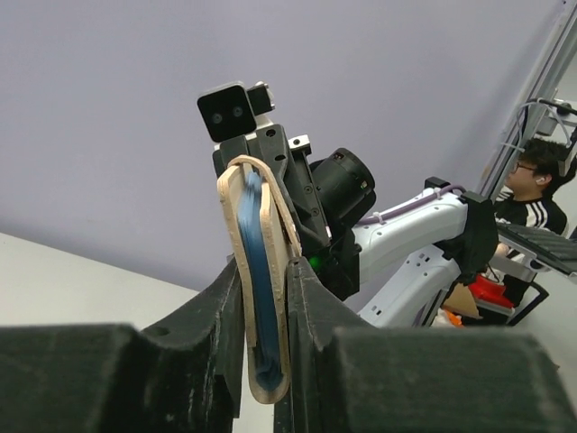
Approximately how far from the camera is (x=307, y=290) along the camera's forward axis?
0.10 meters

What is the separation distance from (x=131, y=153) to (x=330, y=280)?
1.798ft

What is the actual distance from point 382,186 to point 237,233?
0.69m

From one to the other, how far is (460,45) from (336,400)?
31.75 inches

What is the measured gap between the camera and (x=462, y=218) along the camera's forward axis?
461 mm

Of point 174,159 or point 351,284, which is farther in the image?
point 174,159

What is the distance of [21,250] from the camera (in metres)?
0.70

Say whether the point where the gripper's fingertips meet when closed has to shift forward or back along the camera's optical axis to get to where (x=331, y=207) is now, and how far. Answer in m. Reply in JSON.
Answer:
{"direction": "forward", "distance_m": 0.199}

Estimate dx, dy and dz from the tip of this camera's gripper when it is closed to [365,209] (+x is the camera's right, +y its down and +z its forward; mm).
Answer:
(86, -30, 225)

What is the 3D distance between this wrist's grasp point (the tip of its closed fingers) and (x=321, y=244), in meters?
0.10

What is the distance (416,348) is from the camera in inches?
1.26

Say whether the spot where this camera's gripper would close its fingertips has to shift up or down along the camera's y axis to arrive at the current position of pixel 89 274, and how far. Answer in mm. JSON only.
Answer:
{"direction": "down", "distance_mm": 91}

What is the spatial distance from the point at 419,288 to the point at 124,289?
1.837 ft

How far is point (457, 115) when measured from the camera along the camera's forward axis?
718 millimetres

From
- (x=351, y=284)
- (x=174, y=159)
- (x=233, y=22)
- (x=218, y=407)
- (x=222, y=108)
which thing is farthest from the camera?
(x=174, y=159)

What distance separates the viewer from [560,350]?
89.41 inches

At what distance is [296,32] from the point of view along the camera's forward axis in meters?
0.66

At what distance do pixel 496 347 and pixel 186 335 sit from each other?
5.7cm

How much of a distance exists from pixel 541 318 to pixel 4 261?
288.9cm

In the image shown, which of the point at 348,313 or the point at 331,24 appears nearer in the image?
the point at 348,313

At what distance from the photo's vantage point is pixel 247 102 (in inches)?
11.60

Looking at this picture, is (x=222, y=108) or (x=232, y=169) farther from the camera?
(x=222, y=108)

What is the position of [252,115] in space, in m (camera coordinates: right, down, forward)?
(-0.032, -0.089, 0.300)

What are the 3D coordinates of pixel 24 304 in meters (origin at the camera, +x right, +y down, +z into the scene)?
(-0.442, 0.139, 0.580)

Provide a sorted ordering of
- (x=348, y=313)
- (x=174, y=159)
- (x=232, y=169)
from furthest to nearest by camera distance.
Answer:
(x=174, y=159) > (x=232, y=169) > (x=348, y=313)

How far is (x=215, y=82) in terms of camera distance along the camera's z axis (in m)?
0.68

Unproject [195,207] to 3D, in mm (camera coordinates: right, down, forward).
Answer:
(-205, -28, 756)
